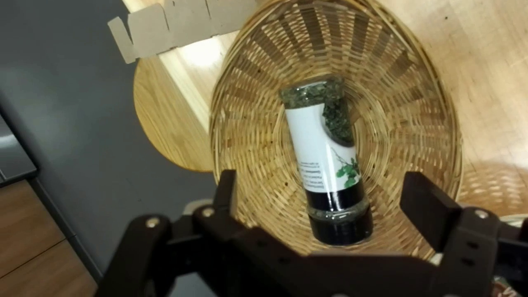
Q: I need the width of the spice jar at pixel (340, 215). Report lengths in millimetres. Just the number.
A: 43
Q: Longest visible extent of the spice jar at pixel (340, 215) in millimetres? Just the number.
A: 127
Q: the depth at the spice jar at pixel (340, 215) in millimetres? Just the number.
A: 226
